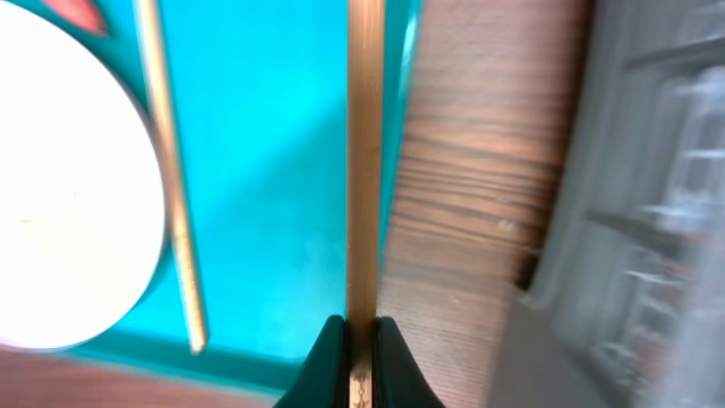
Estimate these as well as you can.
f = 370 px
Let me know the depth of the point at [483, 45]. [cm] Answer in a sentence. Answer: The depth is 17.2 centimeters.
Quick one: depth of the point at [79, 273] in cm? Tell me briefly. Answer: 21.2 centimeters or so.
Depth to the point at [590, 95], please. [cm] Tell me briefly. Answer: Around 13.8 centimeters.
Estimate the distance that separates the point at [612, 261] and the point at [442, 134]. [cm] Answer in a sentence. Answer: They're about 9.1 centimeters apart.
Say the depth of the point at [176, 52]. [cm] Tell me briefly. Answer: Roughly 18.6 centimeters.
